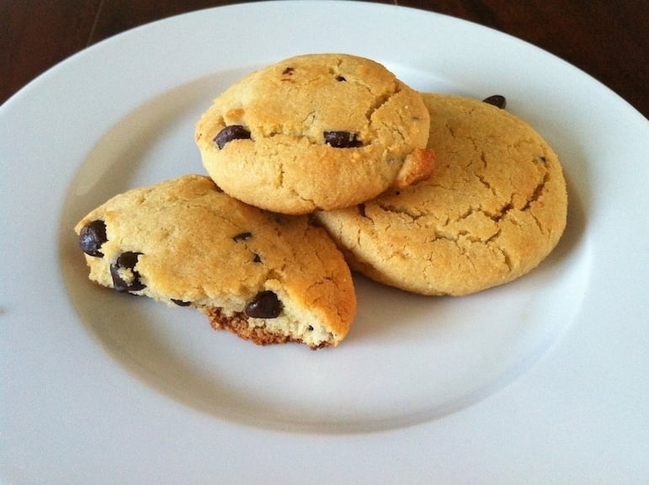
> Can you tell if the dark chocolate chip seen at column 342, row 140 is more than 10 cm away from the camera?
yes
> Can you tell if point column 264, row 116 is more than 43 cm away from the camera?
no
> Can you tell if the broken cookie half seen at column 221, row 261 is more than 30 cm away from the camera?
no
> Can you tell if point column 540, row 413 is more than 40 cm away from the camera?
no
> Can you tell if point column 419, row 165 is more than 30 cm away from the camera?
no
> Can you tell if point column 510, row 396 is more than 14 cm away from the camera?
yes
